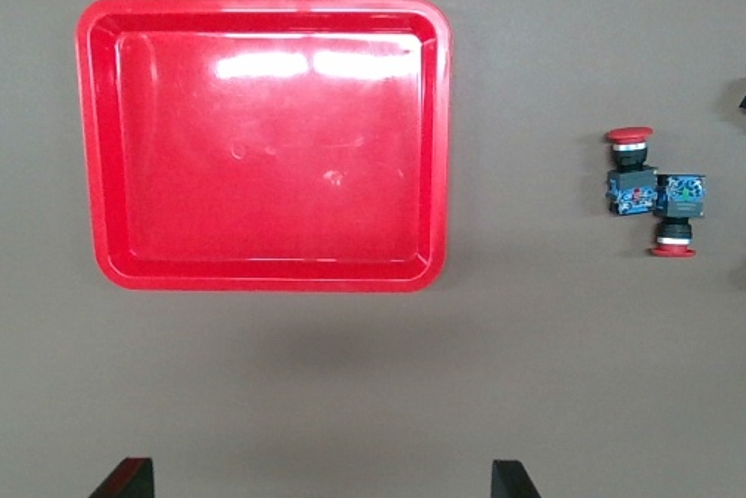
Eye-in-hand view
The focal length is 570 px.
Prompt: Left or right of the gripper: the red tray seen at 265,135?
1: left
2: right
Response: 1

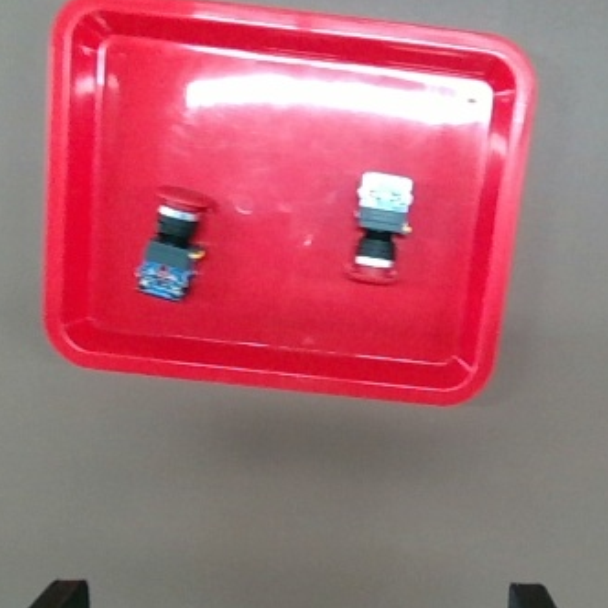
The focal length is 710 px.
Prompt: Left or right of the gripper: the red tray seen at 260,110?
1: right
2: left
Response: 2

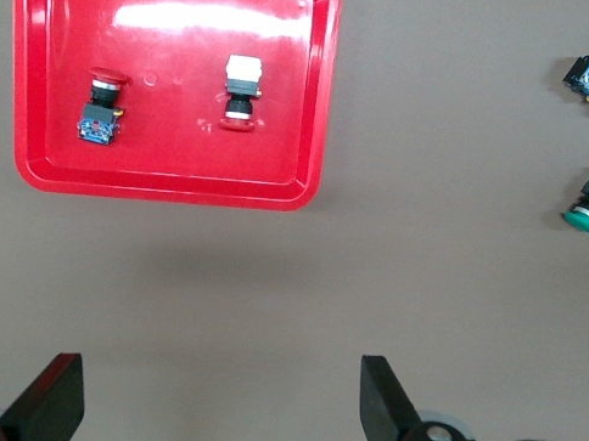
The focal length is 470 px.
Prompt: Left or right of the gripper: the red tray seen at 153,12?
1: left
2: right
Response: 1

